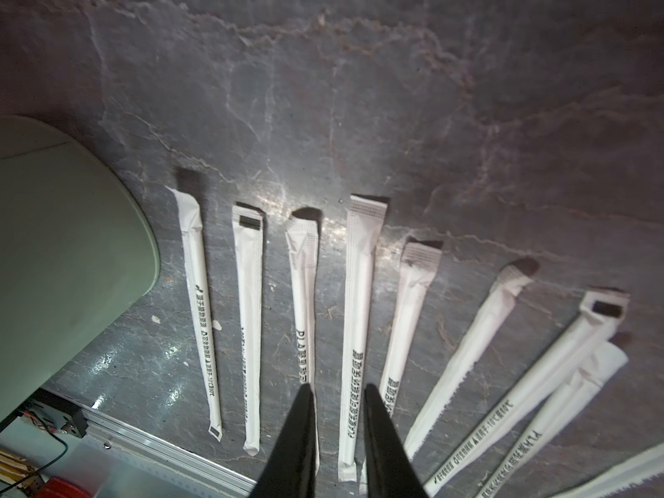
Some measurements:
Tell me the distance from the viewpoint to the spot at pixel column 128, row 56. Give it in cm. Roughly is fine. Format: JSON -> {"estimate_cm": 11}
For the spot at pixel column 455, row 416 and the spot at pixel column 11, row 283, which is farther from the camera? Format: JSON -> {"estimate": "spot at pixel column 455, row 416"}
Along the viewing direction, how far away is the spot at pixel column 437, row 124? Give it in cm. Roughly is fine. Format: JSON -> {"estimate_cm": 9}
